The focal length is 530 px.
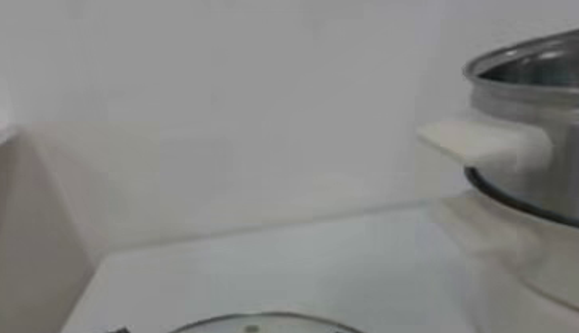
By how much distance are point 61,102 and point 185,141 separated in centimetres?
17.4

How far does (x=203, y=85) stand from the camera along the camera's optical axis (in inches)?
26.74

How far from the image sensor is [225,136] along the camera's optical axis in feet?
2.284

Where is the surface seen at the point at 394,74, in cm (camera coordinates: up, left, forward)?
(11.2, -12.6, 68.7)

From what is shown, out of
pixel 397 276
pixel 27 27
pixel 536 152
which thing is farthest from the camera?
pixel 27 27

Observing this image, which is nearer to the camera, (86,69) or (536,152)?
(536,152)

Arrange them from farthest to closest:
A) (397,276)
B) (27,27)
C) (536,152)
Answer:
(27,27) → (397,276) → (536,152)

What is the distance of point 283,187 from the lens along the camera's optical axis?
0.715m

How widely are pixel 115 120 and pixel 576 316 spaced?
558 millimetres

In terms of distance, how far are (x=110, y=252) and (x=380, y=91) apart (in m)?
0.428

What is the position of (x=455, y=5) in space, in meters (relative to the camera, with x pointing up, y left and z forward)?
(0.186, -0.190, 0.671)

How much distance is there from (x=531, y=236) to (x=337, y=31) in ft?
1.361

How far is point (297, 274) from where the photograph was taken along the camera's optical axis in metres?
0.580

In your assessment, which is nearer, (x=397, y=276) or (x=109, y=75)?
(x=397, y=276)

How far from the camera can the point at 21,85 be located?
2.186 ft

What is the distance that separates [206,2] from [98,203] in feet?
1.000

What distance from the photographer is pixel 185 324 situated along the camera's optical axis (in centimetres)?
50.9

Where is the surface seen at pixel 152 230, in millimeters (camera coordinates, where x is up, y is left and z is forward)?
(-89, 194, 721)

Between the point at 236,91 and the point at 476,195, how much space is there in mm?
383

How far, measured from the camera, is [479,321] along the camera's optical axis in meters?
0.422

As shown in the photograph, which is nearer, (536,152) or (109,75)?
(536,152)

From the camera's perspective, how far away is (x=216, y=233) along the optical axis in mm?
723

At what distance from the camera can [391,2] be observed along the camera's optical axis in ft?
2.190
